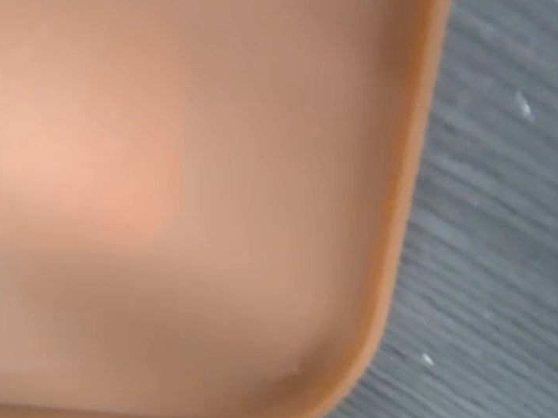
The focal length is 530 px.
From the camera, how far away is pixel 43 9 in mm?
74

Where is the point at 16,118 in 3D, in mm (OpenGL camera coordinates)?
(-39, 13, -74)

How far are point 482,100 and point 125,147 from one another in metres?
0.073

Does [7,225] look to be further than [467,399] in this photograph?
No

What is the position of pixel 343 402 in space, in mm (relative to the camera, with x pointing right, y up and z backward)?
(13, -38, -115)

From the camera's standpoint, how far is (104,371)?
0.083 meters

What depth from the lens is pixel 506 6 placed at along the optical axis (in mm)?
120

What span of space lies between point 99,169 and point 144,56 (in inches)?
0.65

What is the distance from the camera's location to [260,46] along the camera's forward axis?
80 mm

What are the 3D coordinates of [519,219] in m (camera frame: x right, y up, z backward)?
(0.045, -0.003, -0.121)

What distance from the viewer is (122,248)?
0.080m

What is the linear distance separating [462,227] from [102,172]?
74 millimetres

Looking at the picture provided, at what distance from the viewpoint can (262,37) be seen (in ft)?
0.263

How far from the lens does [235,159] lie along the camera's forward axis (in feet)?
0.267

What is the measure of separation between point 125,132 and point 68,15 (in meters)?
0.017

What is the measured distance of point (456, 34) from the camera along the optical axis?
0.390 ft

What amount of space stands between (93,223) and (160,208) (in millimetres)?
11

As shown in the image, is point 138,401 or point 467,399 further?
point 467,399

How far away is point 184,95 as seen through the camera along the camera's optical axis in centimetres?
7.9
